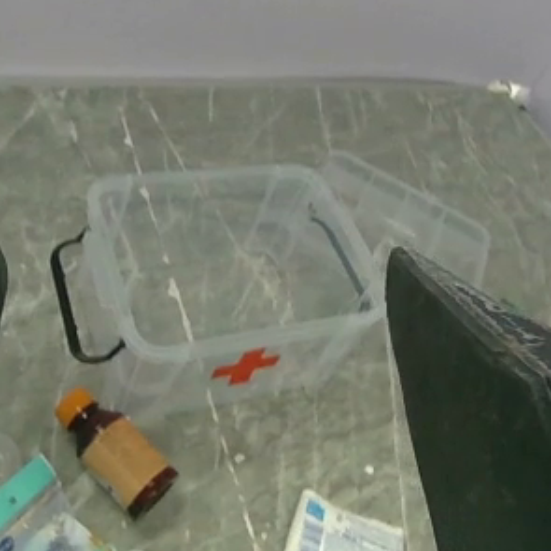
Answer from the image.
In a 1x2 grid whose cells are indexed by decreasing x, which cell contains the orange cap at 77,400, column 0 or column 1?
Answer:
Column 1.
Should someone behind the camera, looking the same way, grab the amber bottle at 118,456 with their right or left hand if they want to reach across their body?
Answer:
Right.
